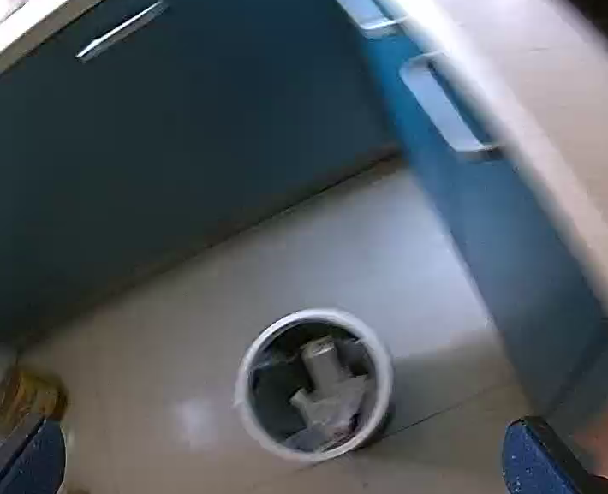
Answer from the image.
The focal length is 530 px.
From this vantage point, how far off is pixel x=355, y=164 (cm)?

roughly 119.5 cm

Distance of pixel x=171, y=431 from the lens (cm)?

roughly 114.7 cm

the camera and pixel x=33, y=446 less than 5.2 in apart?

yes

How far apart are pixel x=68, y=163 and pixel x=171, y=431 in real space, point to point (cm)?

roughly 64.2 cm

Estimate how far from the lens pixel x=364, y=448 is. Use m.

roughly 1.000 m

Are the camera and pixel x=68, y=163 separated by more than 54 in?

no

